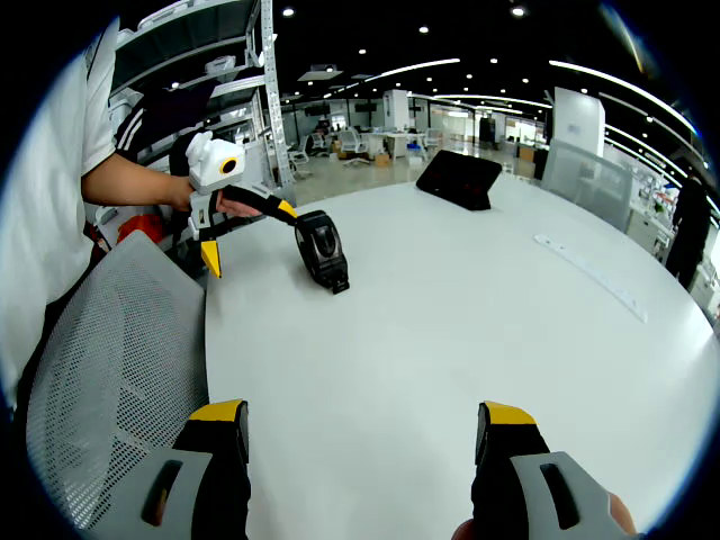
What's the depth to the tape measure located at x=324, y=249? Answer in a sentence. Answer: I'd estimate 11.1 inches.
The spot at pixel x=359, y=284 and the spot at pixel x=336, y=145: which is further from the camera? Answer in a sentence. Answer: The spot at pixel x=336, y=145 is farther.
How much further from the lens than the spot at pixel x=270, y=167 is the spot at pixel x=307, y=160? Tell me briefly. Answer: 122.5 inches farther.
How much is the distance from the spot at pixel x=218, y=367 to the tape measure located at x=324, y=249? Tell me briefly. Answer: roughly 7.3 inches
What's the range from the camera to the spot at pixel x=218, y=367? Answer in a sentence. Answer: I'd say 8.5 inches.
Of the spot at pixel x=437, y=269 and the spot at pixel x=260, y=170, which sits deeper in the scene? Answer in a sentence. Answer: It would be the spot at pixel x=260, y=170.
